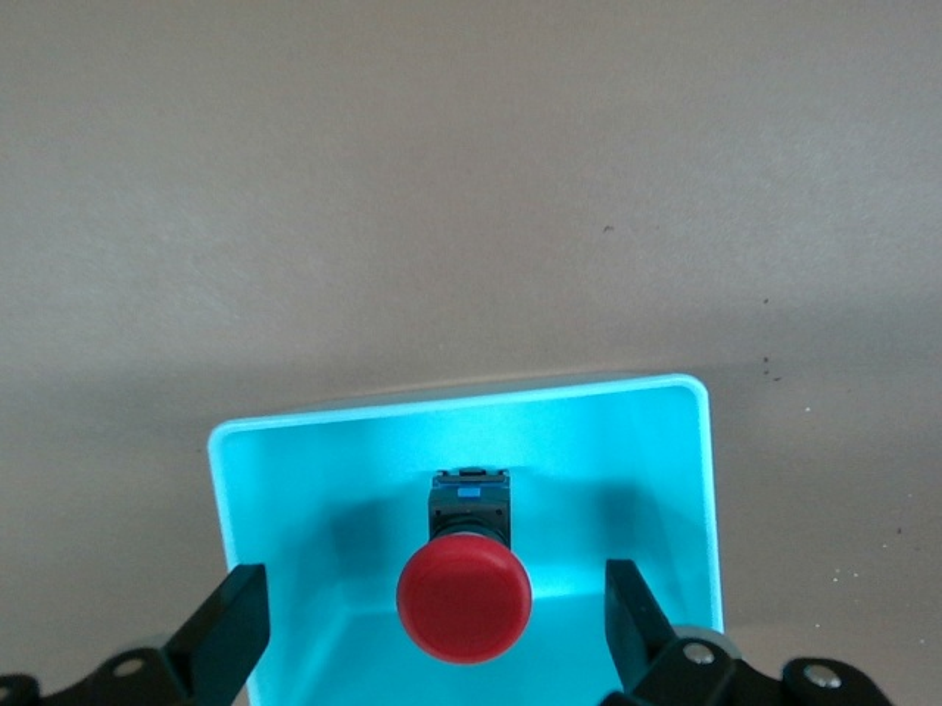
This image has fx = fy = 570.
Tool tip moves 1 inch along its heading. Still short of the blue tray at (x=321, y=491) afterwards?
Yes
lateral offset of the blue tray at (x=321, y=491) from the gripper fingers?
5.1 centimeters to the left
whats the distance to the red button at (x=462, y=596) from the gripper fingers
1.1 centimeters
